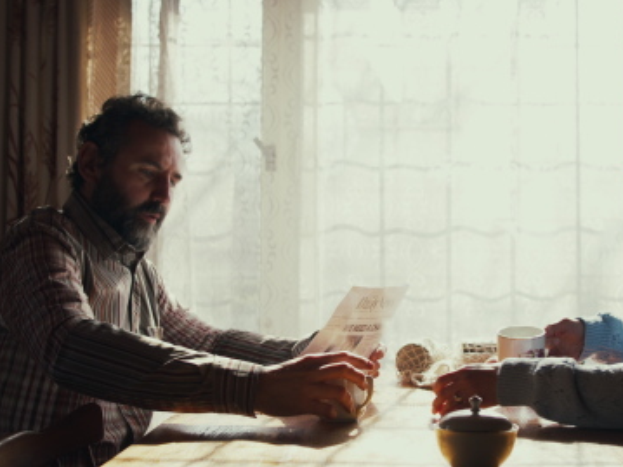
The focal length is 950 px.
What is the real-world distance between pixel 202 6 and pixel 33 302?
5.59ft

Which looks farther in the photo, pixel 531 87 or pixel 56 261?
pixel 531 87

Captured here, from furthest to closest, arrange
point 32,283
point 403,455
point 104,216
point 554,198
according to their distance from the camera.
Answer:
1. point 554,198
2. point 104,216
3. point 32,283
4. point 403,455

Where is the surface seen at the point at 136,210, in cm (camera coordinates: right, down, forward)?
(-41, -5, 226)

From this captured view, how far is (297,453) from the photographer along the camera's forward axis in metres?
1.51

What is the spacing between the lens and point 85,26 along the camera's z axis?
10.8ft

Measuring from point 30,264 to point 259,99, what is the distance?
150cm

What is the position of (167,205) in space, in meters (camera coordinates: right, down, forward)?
(-0.34, -0.07, 2.32)

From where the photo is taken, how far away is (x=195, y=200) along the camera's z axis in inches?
129

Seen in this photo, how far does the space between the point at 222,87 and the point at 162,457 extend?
1.96m

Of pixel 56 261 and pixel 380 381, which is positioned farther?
pixel 380 381

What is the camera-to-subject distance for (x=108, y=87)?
10.8 ft

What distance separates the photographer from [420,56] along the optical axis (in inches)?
127

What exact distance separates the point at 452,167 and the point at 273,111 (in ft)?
2.08

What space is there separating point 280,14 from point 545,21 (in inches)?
35.5

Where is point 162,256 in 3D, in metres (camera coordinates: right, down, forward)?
(-0.50, 0.08, 3.27)

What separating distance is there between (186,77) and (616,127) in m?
1.47

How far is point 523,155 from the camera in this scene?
10.5 ft

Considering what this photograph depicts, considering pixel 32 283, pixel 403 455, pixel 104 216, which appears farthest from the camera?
pixel 104 216

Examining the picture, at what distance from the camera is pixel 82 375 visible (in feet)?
5.70

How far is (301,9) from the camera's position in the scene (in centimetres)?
324

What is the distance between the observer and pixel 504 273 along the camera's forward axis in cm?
319

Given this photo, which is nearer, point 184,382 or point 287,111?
point 184,382
